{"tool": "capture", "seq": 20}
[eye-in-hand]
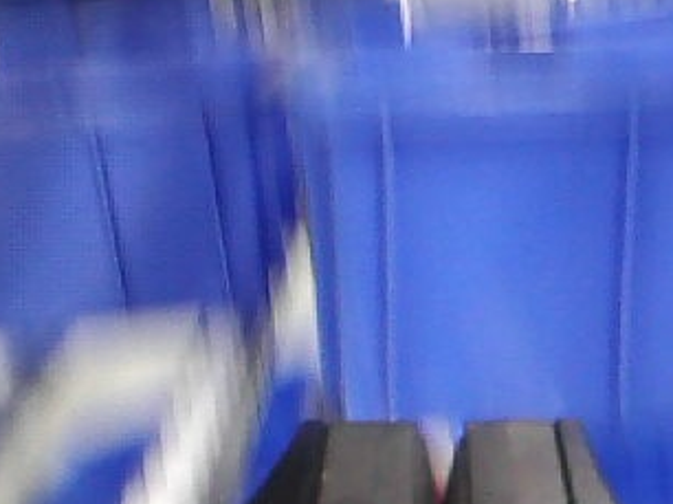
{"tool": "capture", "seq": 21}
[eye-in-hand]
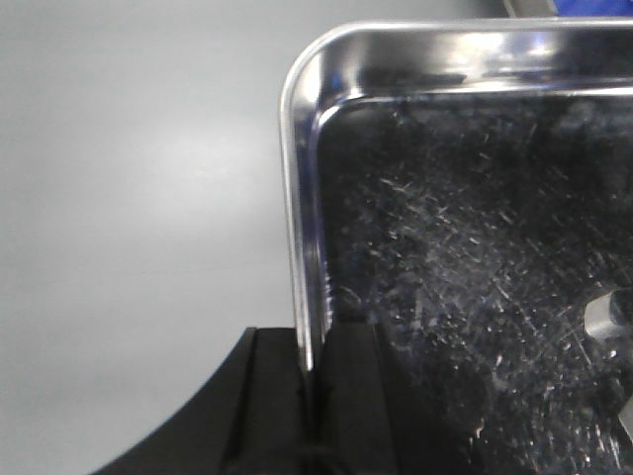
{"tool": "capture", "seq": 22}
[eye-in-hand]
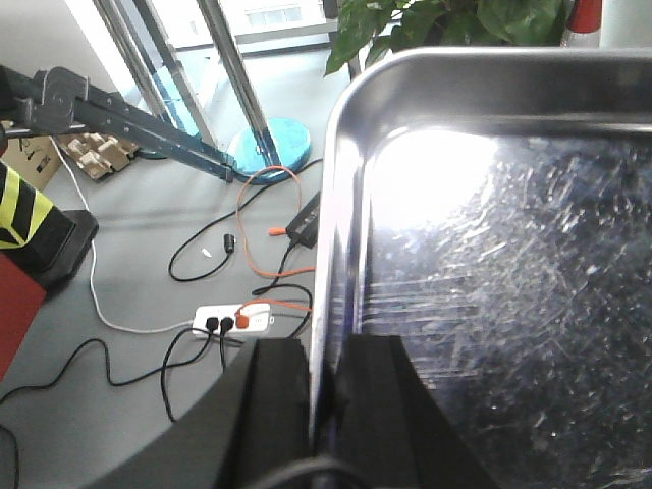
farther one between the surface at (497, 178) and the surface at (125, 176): the surface at (125, 176)
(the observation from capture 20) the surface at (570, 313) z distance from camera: 47 cm
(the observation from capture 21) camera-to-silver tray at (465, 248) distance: 14 cm
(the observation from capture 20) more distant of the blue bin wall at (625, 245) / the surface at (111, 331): the surface at (111, 331)
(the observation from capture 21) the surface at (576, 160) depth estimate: 15 cm
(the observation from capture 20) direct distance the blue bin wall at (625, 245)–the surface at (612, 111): 6 cm
